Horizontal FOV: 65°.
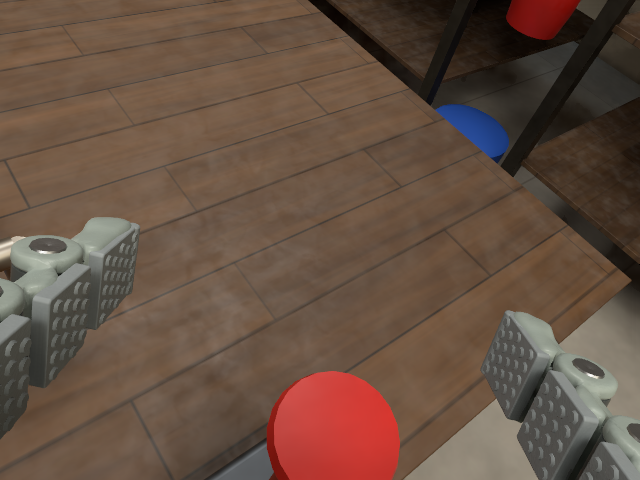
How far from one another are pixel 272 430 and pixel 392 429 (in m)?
0.049

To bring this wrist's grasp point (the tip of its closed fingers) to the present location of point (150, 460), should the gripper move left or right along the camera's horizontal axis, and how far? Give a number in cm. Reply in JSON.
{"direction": "left", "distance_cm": 15.0}

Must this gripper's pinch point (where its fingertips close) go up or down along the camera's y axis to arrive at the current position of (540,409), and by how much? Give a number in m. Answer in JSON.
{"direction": "down", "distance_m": 0.022}

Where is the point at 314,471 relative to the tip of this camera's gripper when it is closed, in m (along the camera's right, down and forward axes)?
(-0.002, 0.068, 0.041)

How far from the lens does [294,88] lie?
2.740ft

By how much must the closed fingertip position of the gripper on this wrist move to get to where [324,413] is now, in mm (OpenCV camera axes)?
(2, 51, 54)

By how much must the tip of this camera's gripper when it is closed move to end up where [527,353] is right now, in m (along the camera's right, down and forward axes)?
(0.056, 0.011, -0.015)

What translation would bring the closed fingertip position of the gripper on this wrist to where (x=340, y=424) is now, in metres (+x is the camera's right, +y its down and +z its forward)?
(0.009, 0.055, 0.052)

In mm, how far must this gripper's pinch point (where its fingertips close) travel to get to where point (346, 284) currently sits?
462

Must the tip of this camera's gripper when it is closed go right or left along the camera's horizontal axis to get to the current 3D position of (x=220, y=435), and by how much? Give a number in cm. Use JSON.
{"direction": "left", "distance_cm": 9.3}

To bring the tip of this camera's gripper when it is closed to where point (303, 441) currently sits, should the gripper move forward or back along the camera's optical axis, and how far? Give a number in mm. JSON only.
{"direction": "forward", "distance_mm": 46}

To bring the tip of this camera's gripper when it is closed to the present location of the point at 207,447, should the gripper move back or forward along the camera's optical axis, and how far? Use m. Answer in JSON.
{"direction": "forward", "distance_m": 0.313}

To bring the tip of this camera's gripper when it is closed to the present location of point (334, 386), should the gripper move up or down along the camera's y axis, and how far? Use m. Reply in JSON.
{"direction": "down", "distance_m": 0.042}

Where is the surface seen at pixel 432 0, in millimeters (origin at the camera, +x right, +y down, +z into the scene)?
(486, -1034, 2165)

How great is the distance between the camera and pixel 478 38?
2.029 meters

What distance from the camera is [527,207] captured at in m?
0.764

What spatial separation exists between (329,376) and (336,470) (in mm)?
37

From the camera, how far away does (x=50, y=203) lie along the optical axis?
59.5 cm

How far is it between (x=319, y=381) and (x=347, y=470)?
36 mm

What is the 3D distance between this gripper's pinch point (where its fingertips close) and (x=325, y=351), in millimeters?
411
